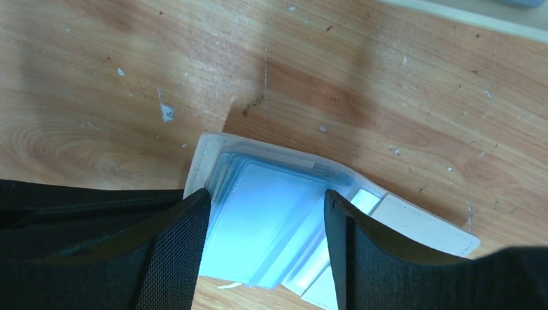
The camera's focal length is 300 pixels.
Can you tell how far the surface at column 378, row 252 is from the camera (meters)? 0.071
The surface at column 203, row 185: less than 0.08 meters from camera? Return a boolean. false
